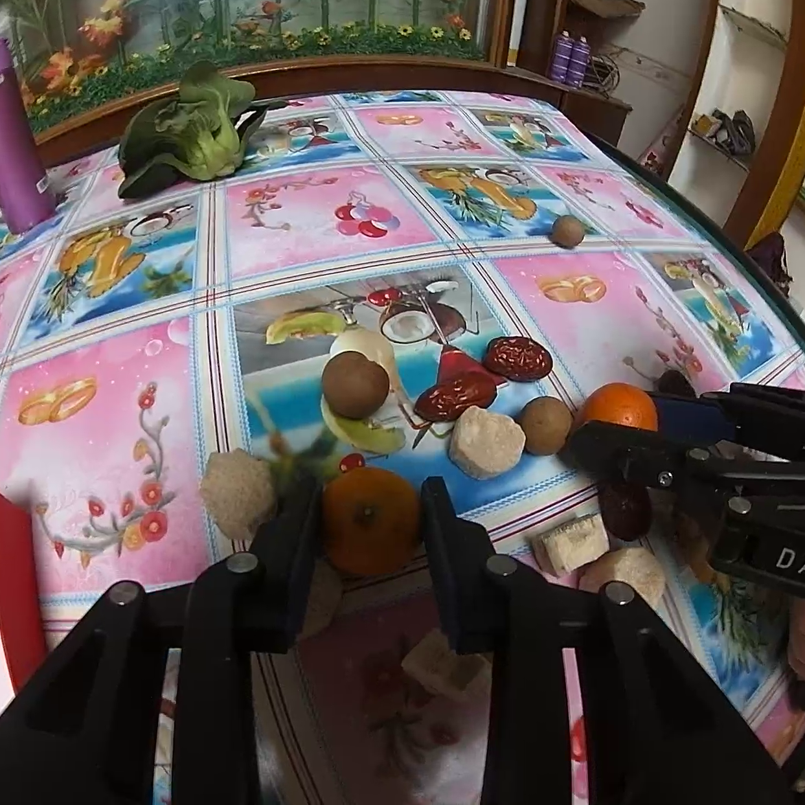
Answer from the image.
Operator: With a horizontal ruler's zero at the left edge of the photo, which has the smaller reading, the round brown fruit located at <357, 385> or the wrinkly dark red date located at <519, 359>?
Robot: The round brown fruit
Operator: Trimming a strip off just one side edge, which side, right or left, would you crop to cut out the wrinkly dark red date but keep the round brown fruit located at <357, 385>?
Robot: Right
